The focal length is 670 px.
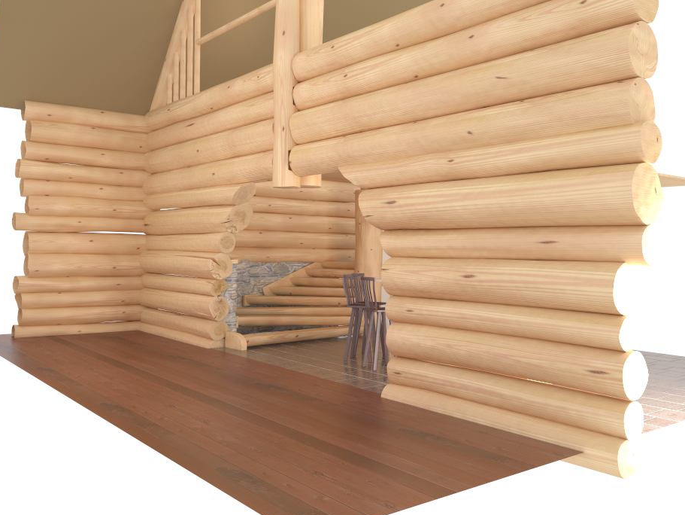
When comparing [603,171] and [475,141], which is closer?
[603,171]

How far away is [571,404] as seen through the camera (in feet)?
19.4

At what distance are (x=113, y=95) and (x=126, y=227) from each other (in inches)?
103

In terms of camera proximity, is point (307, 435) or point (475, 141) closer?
point (307, 435)

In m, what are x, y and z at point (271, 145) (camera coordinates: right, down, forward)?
(-1.06, -1.67, 9.98)

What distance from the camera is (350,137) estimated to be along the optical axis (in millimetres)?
8458

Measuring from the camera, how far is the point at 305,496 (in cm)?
460

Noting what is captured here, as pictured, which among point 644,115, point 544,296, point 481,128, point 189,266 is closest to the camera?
point 644,115

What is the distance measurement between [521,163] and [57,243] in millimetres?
9557

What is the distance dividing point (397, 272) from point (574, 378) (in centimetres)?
244

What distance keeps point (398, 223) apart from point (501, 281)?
64.2 inches

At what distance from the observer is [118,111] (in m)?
13.4

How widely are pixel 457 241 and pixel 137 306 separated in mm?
8669

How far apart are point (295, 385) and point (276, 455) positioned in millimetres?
2802

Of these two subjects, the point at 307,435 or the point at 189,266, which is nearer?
the point at 307,435

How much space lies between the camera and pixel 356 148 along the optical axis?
8.27 metres

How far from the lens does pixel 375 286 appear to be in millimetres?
13315

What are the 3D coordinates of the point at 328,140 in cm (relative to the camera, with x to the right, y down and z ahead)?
(-19, -155, 886)

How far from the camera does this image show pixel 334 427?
21.0 ft

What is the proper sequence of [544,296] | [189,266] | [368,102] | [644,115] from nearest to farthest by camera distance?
1. [644,115]
2. [544,296]
3. [368,102]
4. [189,266]

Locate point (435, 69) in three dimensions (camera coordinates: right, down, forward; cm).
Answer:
(104, -209, 743)

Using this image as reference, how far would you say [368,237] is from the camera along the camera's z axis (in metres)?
13.3

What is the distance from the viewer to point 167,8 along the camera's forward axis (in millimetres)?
12433
